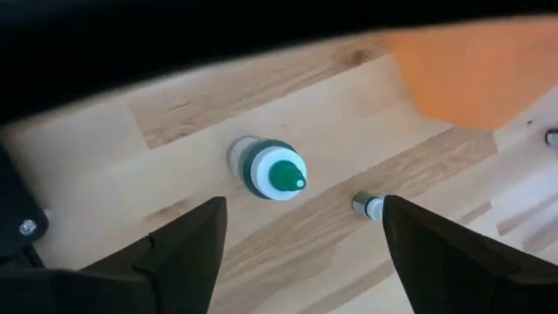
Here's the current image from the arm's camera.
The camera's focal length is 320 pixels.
Query: Does the camera see the spot at pixel (469, 56) from a shorter distance than the upright green-capped food-coloring bottle at pixel (276, 169)? Return a boolean.
Result: false
Query: Checking: how far is the upright green-capped food-coloring bottle at pixel (276, 169) from the spot at pixel (482, 275) in millimetres?
Result: They're about 104 millimeters apart.
Query: From this vantage point, how far off is the spot at pixel (482, 275) in millimetres?
Result: The depth is 61 millimeters.
Query: How far is the spot at pixel (499, 111) from where the picture was taken in millimetres?
Result: 321 millimeters from the camera.
